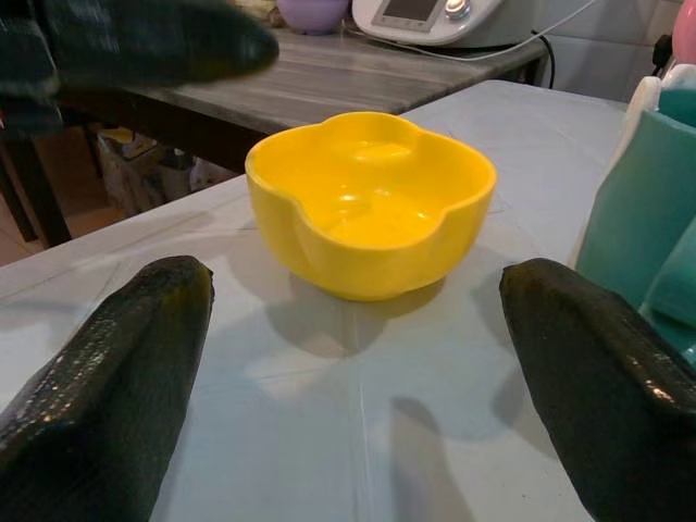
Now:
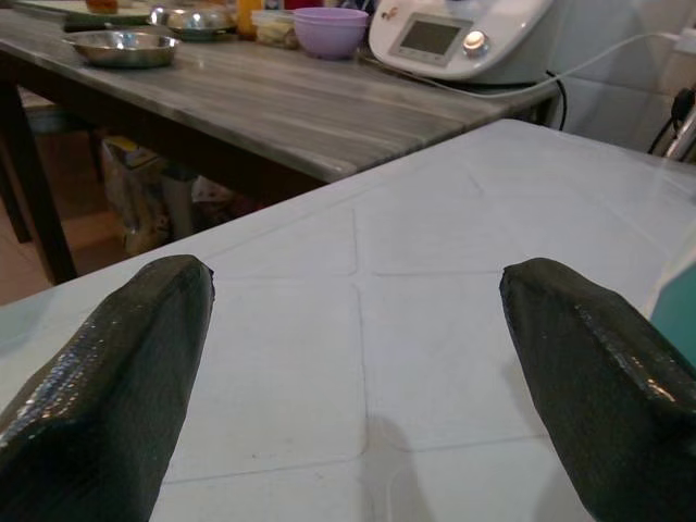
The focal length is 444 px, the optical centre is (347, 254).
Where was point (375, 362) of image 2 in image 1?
hidden
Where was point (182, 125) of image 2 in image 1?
[171, 105]
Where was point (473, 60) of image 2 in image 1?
[456, 23]
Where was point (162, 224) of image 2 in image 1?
hidden
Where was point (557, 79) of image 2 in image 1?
[541, 37]
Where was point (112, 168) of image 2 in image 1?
[109, 161]
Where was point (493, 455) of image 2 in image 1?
[463, 361]
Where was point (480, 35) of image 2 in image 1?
out of view
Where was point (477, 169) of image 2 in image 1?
[460, 126]
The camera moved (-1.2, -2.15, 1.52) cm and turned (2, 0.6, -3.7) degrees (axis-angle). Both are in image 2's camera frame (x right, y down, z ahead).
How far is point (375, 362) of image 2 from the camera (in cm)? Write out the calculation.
Match in image 1: hidden, so can't triangulate
Estimated depth ≈ 19.8 cm
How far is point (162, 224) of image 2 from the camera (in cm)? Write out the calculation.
Match in image 1: hidden, so can't triangulate
Estimated depth ≈ 143.0 cm
